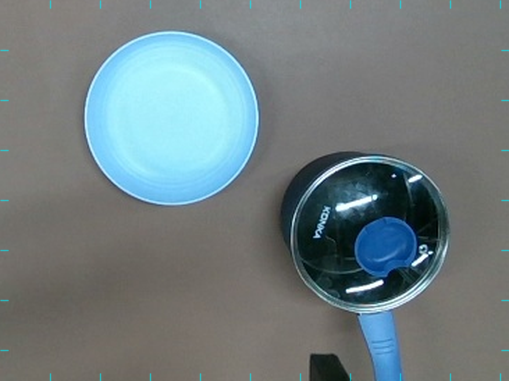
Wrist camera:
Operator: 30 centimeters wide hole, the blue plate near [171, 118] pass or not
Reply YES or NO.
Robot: YES.
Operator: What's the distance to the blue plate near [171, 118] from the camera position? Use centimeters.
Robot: The depth is 64.0 centimeters.
